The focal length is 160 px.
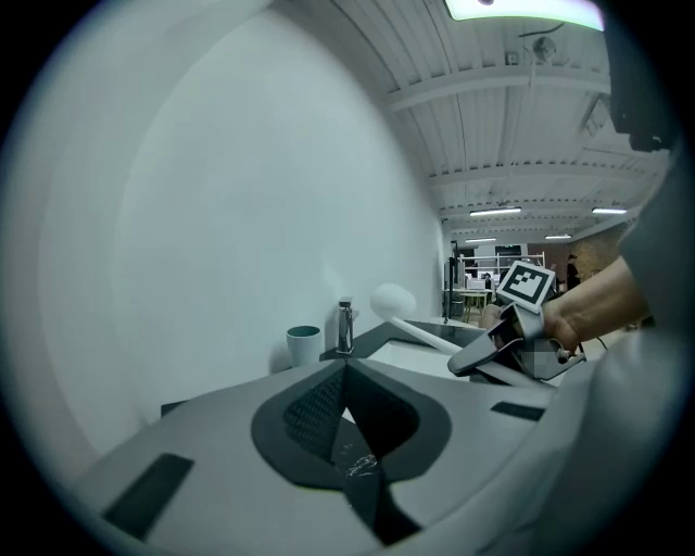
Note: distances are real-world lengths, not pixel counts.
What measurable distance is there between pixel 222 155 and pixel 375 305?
0.53 meters

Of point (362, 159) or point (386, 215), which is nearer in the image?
point (362, 159)

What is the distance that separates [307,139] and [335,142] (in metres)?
0.19

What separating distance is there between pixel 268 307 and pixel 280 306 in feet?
0.12

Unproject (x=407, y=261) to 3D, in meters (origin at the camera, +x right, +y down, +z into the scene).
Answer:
(0.562, -0.163, 1.511)

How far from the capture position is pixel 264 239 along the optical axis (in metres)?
0.40

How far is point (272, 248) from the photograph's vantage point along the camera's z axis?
0.42 metres

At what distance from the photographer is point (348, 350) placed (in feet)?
1.82

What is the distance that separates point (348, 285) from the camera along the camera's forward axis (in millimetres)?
719

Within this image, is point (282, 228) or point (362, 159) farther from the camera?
point (362, 159)

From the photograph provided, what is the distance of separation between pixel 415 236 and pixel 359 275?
1.33 m

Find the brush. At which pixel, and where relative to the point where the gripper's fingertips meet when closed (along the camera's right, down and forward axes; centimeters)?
(394, 301), offset (9.6, 0.0, 25.4)

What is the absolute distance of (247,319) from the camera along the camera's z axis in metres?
0.37

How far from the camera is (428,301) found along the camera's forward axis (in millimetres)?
2514

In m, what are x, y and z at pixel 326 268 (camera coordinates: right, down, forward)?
(-0.085, -0.035, 0.607)

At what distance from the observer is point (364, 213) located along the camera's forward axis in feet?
2.76

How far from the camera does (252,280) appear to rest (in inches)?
14.97

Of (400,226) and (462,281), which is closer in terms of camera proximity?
(400,226)
